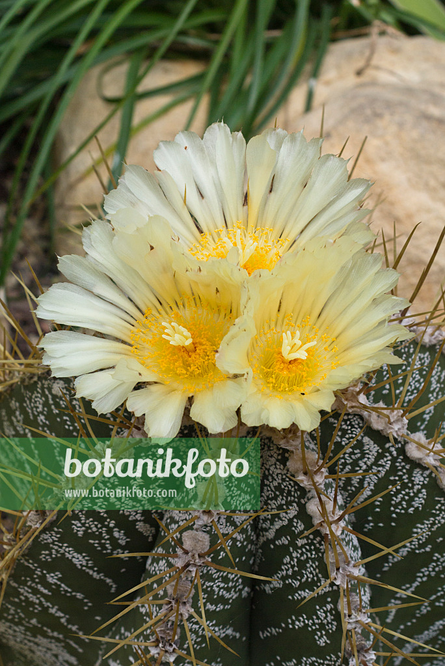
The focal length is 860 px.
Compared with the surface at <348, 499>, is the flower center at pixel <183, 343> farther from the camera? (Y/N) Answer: N
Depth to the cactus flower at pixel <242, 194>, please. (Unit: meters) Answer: 0.263 meters
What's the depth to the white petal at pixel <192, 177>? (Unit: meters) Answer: 0.259 meters
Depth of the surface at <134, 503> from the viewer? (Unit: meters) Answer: 0.285 meters
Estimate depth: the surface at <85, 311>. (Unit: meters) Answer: 0.244 meters
